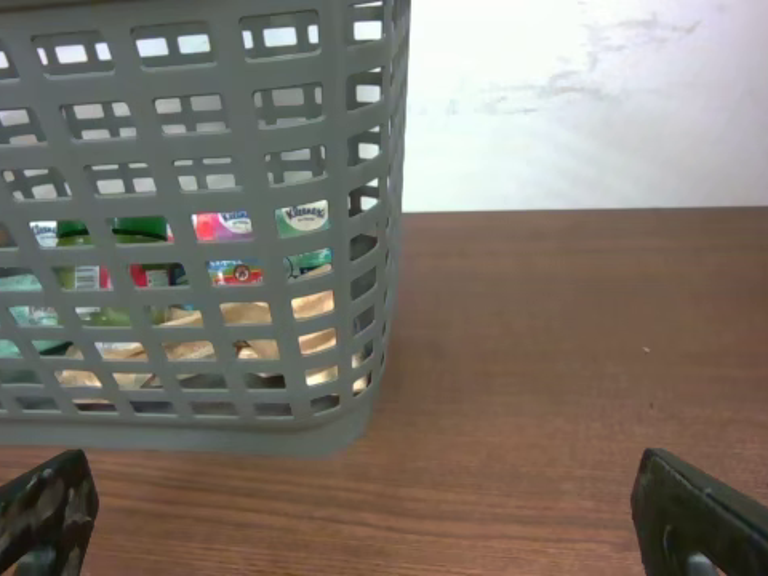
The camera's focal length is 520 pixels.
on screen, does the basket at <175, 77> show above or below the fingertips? above
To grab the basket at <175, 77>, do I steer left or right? left
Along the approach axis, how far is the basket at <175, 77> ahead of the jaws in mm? 117 millimetres
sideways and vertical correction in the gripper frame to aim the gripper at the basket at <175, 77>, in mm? left: 66 millimetres, up: 63 millimetres
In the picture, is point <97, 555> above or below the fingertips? below
